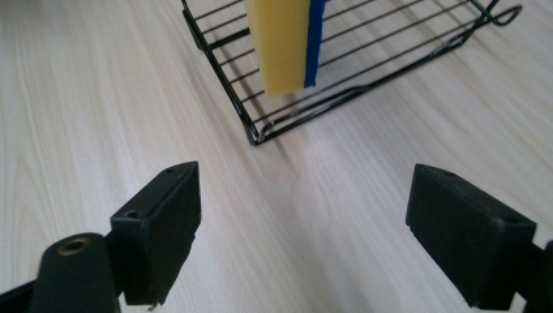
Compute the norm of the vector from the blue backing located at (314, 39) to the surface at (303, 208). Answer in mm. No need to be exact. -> 104 millimeters
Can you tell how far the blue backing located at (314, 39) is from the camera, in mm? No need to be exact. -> 146 millimeters
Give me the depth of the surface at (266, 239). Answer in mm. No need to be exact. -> 183 millimeters
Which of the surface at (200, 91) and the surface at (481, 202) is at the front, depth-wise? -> the surface at (481, 202)
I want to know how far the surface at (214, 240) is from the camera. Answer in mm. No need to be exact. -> 185 millimeters
